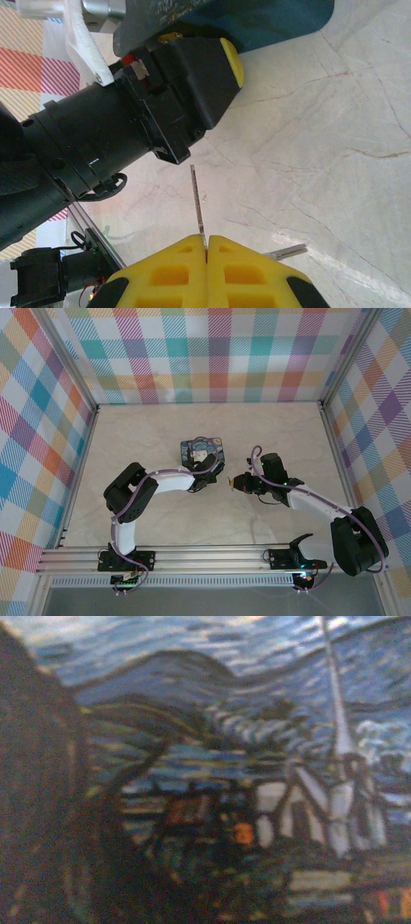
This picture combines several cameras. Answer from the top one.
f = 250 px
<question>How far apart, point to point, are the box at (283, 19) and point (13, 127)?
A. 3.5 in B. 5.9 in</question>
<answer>B</answer>
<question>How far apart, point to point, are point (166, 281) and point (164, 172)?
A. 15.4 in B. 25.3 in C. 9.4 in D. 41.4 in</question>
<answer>C</answer>
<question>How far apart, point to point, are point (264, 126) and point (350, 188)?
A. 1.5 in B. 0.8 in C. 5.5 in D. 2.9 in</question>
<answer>D</answer>
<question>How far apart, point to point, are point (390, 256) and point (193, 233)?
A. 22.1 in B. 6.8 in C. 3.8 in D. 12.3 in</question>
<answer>B</answer>
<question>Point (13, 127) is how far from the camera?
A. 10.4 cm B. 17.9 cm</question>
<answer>A</answer>
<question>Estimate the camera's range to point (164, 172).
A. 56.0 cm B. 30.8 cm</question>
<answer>B</answer>
